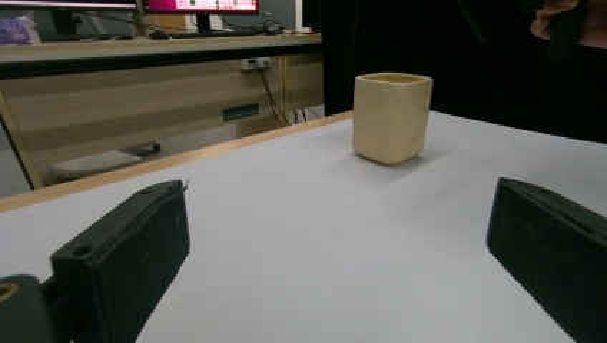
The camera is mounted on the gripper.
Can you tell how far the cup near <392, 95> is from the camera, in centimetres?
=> I'd say 37.7cm.
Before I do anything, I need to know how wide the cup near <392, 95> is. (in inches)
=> It measures about 3.9in.
